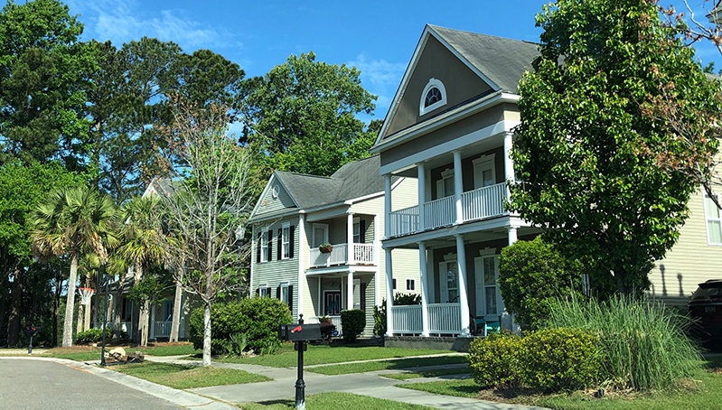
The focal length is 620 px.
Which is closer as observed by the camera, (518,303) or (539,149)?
(539,149)

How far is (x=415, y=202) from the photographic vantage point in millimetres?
31438

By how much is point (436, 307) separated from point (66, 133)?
29.6m

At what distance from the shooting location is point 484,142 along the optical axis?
64.4ft

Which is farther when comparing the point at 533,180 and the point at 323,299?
the point at 323,299

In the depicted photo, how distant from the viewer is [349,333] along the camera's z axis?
88.1ft

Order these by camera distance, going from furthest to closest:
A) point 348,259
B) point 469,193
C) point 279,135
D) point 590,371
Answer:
1. point 279,135
2. point 348,259
3. point 469,193
4. point 590,371

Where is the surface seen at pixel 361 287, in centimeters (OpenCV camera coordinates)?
(5, 414, 3109)

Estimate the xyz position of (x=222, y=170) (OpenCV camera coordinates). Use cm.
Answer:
(-386, -97, 1736)

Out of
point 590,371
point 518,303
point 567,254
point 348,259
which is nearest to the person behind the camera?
point 590,371

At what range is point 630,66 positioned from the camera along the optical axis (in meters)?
10.2

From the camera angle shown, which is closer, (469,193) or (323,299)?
(469,193)

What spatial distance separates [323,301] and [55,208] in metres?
14.1

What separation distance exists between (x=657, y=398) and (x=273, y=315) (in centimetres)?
1395

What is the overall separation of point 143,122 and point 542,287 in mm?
41468

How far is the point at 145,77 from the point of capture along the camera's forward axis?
52.1 metres

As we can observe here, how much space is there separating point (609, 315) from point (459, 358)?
25.3 feet

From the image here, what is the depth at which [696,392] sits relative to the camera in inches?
351

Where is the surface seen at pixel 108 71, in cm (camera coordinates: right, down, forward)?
(-2055, -1086, 5062)

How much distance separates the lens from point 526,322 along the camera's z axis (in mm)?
13023

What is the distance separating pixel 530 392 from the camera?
378 inches

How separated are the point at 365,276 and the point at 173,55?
1264 inches

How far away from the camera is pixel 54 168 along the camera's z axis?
38.1 metres
